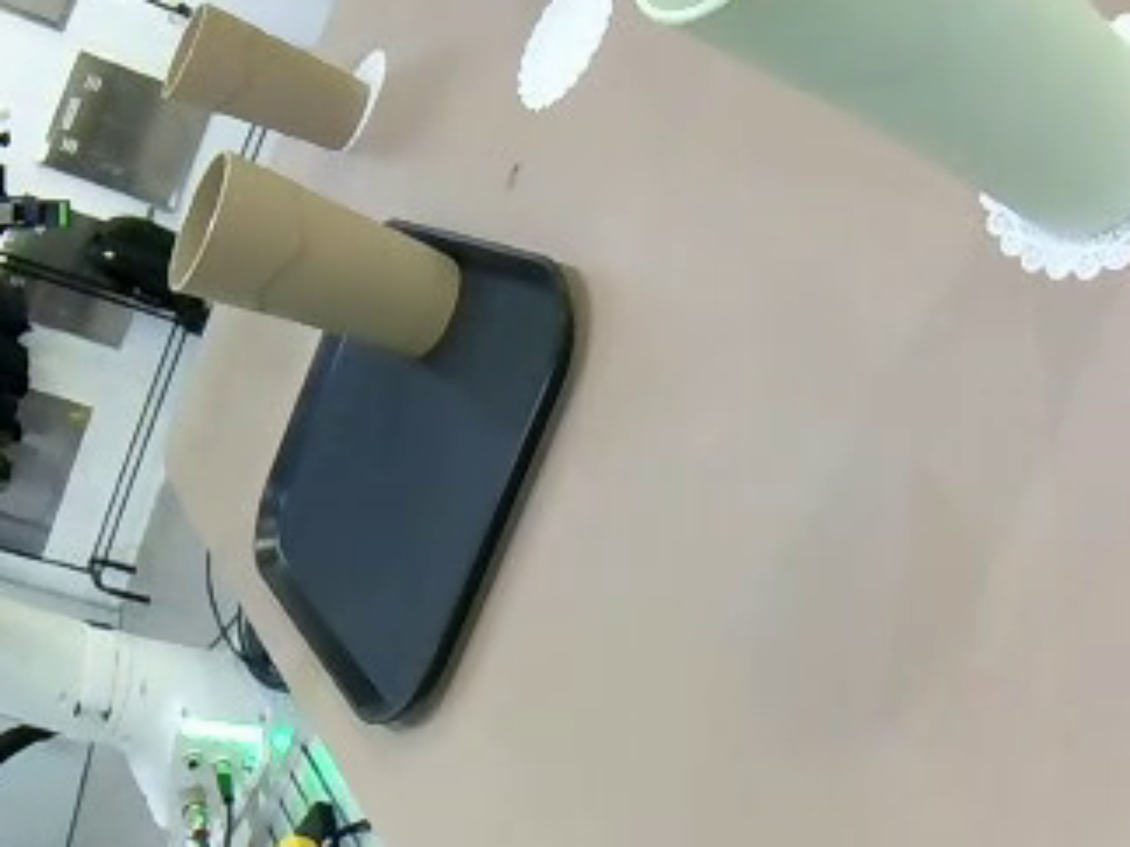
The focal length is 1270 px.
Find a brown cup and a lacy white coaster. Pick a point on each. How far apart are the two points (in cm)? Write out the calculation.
Brown cup: at (278, 250), depth: about 68.3 cm
Lacy white coaster: at (1061, 257), depth: about 35.7 cm
Offset across the image: about 29.1 cm
Depth offset = 68.3 - 35.7 = 32.6 cm
Straight-line distance = sqrt(offset across the image^2 + depth offset^2) = sqrt(29.1^2 + 32.6^2) = 43.7 cm
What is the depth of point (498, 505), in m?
0.616
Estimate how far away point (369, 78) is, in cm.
103.1
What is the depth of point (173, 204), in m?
4.343
